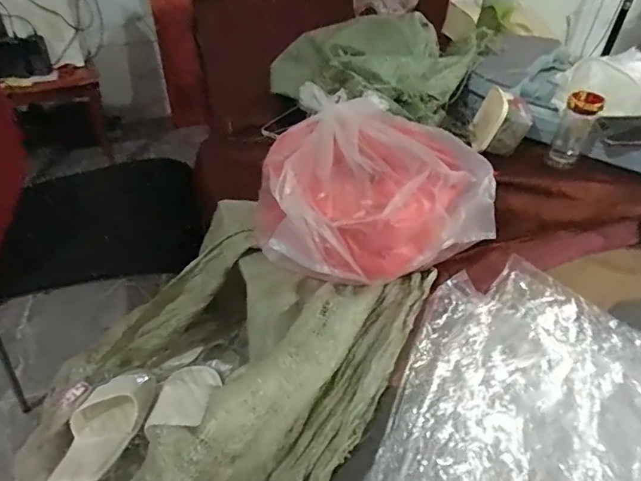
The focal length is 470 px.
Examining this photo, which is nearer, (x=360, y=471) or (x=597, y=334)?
(x=360, y=471)

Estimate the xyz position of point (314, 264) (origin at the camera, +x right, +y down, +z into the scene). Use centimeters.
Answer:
(-0.9, 3.2, 61.6)

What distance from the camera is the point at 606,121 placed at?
85.4 cm

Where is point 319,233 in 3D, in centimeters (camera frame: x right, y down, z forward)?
(-0.2, -0.9, 59.3)

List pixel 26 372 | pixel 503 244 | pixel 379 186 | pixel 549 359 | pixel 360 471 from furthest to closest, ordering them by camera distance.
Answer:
pixel 26 372 > pixel 503 244 > pixel 379 186 > pixel 549 359 > pixel 360 471

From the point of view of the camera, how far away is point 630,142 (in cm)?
84.5

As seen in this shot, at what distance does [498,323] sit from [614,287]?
0.24 meters

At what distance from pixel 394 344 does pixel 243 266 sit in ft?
0.77

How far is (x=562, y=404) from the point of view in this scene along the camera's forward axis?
1.688 ft

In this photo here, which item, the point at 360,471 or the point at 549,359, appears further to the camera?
the point at 549,359

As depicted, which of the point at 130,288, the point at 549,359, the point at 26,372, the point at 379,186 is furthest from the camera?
the point at 130,288

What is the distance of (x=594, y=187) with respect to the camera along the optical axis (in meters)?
0.81

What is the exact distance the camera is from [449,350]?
1.754 feet

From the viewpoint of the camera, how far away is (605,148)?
2.808 feet

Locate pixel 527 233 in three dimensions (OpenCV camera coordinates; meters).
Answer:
(0.310, -0.011, 0.716)

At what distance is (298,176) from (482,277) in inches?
11.78

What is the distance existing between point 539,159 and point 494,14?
41.8cm

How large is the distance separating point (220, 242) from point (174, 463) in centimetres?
37.5

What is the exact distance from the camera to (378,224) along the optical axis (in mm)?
571

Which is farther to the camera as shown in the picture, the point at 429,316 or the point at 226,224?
the point at 226,224

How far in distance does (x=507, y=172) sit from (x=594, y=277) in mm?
225

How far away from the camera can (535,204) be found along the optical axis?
0.77 metres

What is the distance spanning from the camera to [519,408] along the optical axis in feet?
1.64
